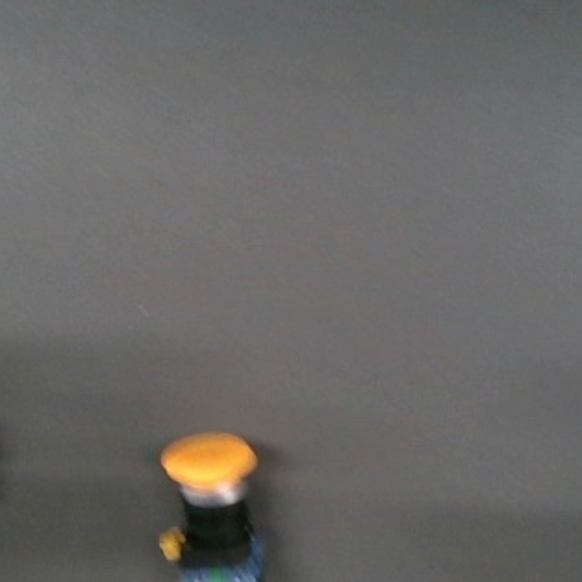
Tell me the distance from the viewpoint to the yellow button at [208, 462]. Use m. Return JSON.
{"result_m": 0.315}
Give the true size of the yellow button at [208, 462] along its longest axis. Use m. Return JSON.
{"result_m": 0.042}
